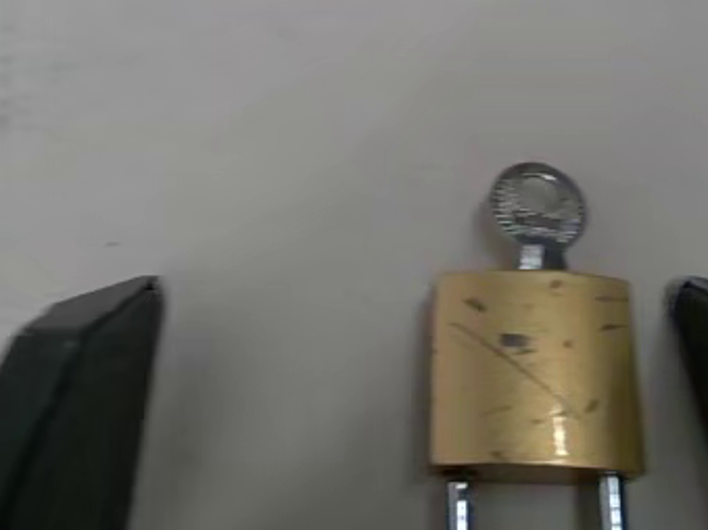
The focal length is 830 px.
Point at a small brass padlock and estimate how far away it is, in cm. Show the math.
Position in the image: (537, 403)
Endpoints: (431, 437), (640, 437)
Size in the image = 640 − 431 = 209 px
Actual size ≈ 2.3 cm
Depth = focal length × actual size ÷ size in the image = 830 × 2.3 ÷ 209 = 9.1 cm
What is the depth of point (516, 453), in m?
0.087
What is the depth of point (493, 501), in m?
0.096
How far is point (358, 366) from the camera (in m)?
0.102
